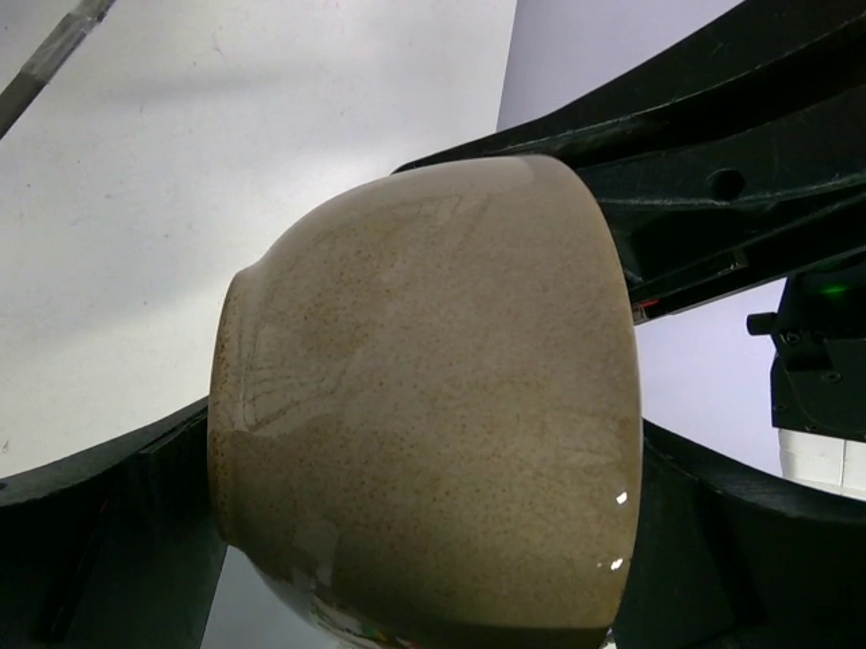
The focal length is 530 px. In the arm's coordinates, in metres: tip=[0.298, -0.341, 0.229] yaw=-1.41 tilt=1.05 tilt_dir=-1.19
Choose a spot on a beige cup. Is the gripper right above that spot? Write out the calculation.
Beige cup: pixel (425, 449)
Spot straight below the gripper: (6, 210)
Gap right in the image ≈ -0.046 m (measured in the arm's xy plane; from this camera angle, the point appears right of the landing spot)
Gap up in the image ≈ 0.047 m (measured in the arm's xy plane; from this camera angle, the point appears below the landing spot)
Image right, in the arm's axes = (cos(yaw), sin(yaw)) = (cos(-1.41), sin(-1.41)) = (0.160, -0.987)
Image up, in the arm's axes = (-sin(yaw), cos(yaw)) = (0.987, 0.160)
Move = gap right × image right + gap up × image up = -0.046 × (0.160, -0.987) + 0.047 × (0.987, 0.160) = (0.039, 0.053) m
Goal = tip + move = (0.298, -0.341) + (0.039, 0.053) = (0.337, -0.288) m
Distance to move = √(0.039² + 0.053²) = 0.066 m
Lined up (within 0.02 m)? 0.066 ≥ 0.02, so no
